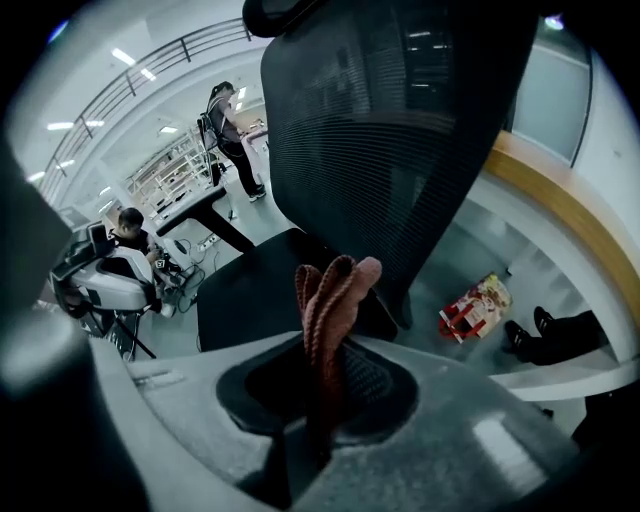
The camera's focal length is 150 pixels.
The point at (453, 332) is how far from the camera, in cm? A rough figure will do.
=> 54 cm
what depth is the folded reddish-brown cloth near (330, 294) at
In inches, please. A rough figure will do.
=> 4 in
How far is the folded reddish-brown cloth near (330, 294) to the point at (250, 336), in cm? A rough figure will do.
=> 34 cm
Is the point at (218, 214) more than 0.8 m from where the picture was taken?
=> no
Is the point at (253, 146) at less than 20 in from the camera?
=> no
